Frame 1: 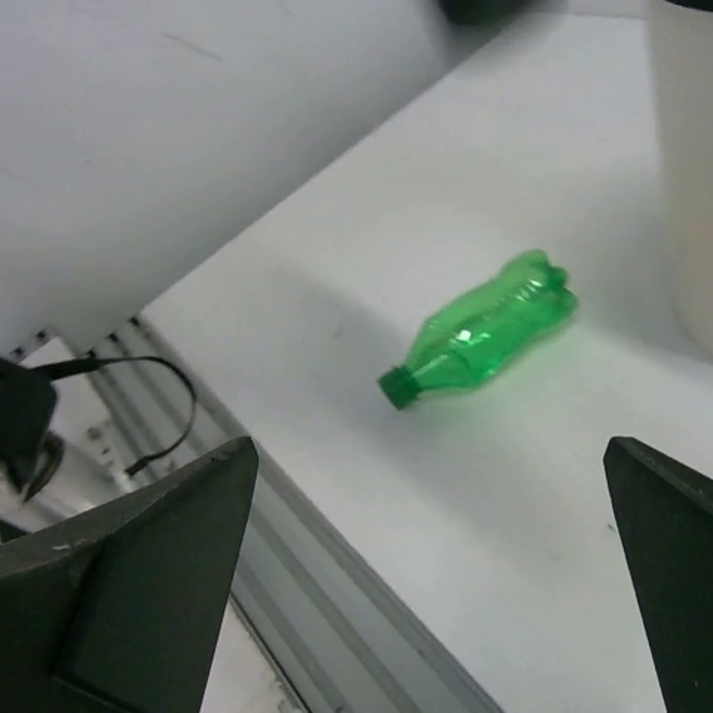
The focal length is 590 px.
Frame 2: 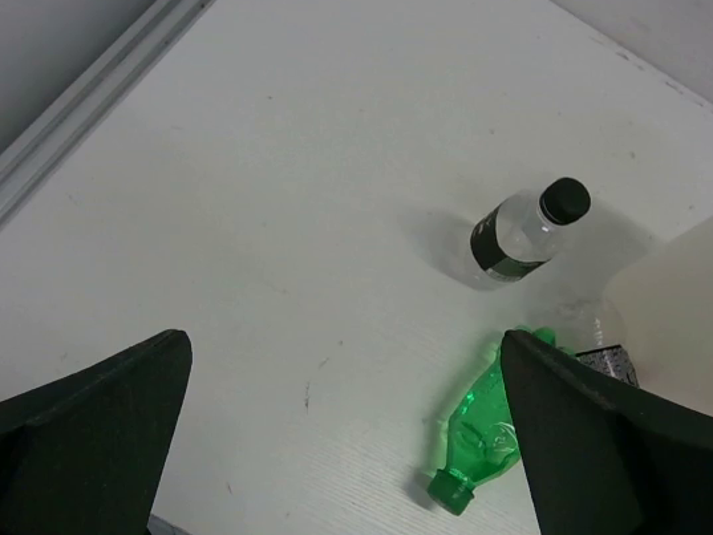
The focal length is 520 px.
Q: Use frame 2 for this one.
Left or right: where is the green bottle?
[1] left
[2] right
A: 2
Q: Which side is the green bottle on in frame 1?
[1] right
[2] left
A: 1
